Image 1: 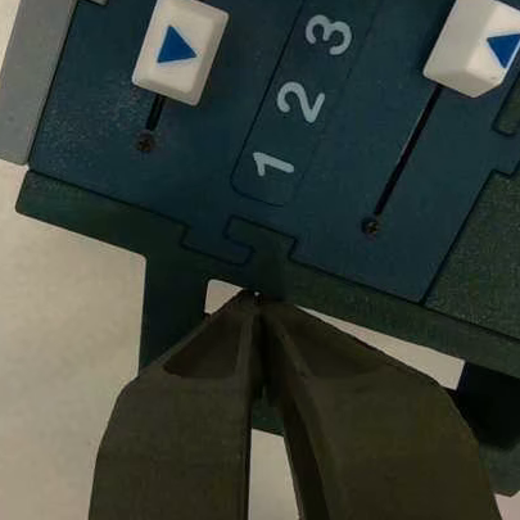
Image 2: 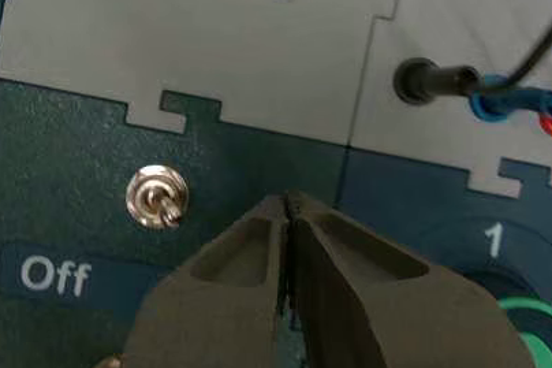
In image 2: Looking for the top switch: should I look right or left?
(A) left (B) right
A
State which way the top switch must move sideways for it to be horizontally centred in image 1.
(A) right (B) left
B
